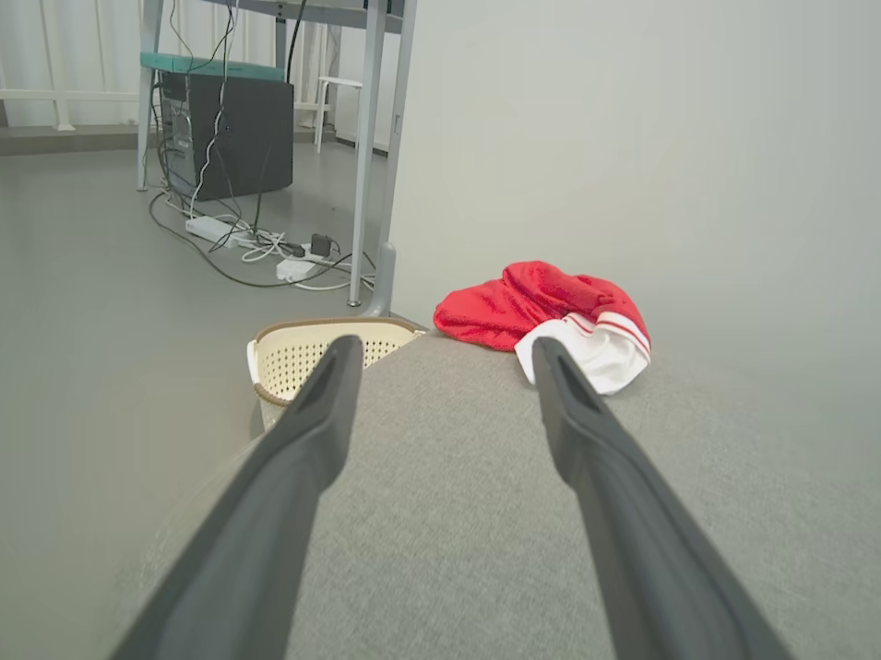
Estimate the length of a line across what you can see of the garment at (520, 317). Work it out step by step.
Physical span: about 21.3 cm
Endpoints: (448, 296), (648, 355)
Span in the image = sqrt((648 - 448)^2 + (355 - 296)^2) = 209 px
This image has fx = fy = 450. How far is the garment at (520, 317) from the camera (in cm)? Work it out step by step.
Distance from the camera = focal length * physical span / span in the image = 450 * 21.3 / 209 = 45.9 cm
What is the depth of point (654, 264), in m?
0.74
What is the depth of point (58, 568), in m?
0.61
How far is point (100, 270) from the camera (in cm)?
133.0
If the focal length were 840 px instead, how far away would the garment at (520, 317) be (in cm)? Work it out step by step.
Distance from the camera = focal length * physical span / span in the image = 840 * 21.3 / 209 = 85.6 cm
